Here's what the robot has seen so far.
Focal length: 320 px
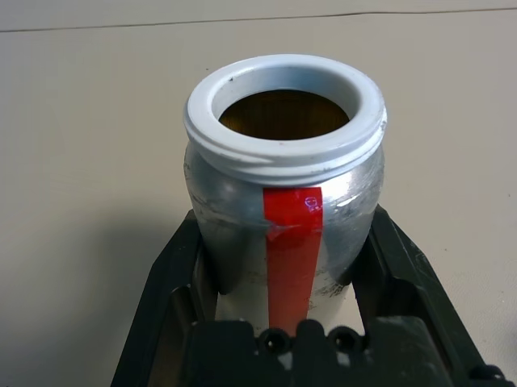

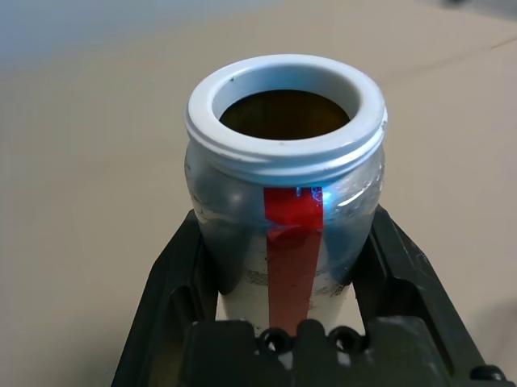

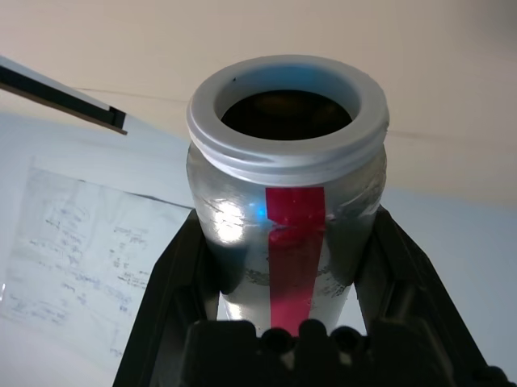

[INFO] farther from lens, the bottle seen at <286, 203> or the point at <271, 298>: the point at <271, 298>
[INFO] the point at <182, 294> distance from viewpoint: 0.078 meters
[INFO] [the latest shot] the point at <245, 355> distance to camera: 0.058 meters
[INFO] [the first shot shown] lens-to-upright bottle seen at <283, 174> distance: 0.064 meters
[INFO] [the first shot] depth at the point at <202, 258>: 0.088 meters
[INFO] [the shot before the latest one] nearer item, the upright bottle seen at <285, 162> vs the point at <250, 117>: the upright bottle seen at <285, 162>
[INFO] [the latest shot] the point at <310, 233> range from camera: 0.073 meters
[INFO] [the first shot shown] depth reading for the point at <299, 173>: 0.064 meters
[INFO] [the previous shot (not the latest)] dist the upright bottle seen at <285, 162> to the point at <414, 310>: 0.047 meters
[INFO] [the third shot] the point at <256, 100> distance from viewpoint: 0.093 meters
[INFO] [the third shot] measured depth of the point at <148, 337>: 0.068 meters
